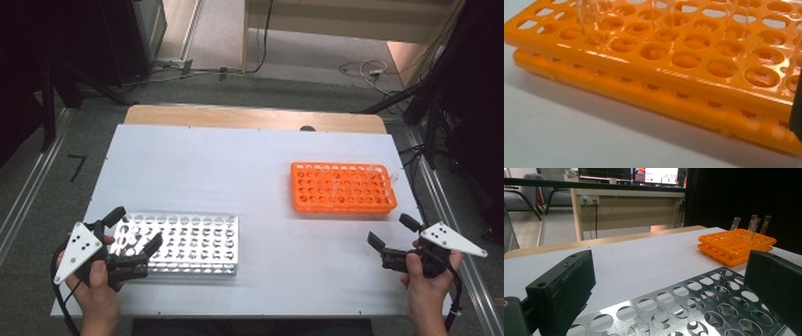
Query: From this vantage point, how far off is the orange rack @ (x=689, y=56)?
[a] 7.8in [b] 3.7in [c] 34.2in [d] 16.3in
Result: [a]
Query: What is the depth value of point (x=525, y=45)?
[a] 18.8in [b] 8.8in [c] 4.1in [d] 40.4in
Result: [b]
Query: Check whether the distance from the camera to point (x=559, y=37) exceeds 20in.
[a] Yes [b] No
Result: [b]
Query: Which has the larger depth value, point (x=768, y=49) or point (x=506, y=8)?
[a] point (x=768, y=49) [b] point (x=506, y=8)
Result: [b]
Query: Distance of point (x=762, y=140) relative to the orange rack @ (x=689, y=56)?
[a] 2.7in [b] 4.2in [c] 6.8in [d] 10.9in
Result: [a]
